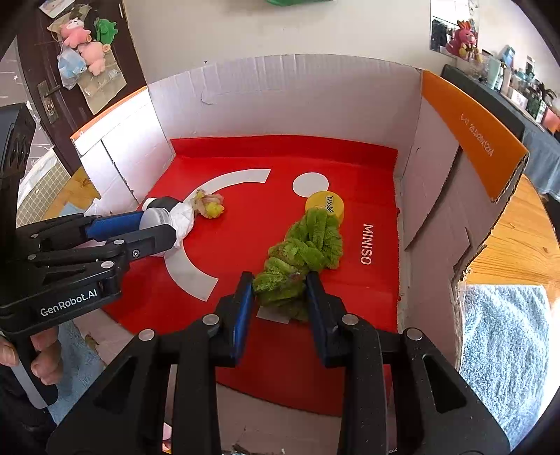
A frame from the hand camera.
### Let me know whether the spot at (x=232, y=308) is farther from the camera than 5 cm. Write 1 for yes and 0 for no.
1

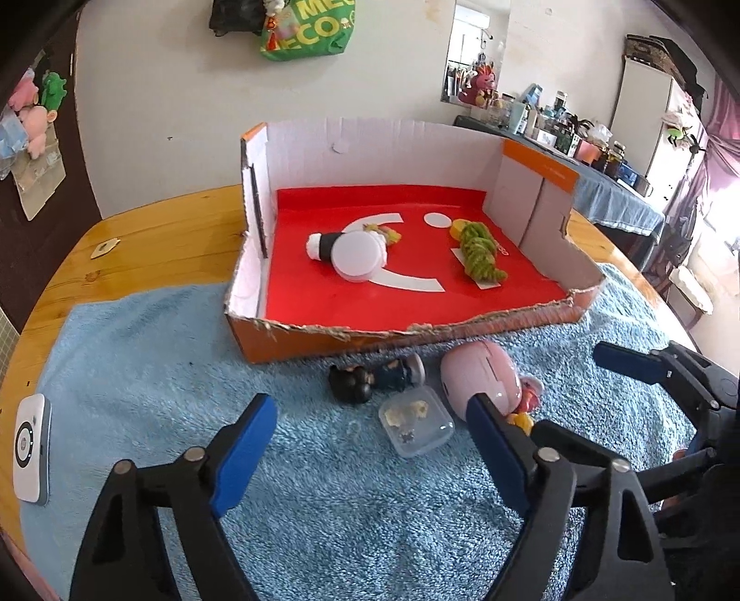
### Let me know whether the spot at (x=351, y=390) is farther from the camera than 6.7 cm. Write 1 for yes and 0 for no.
1

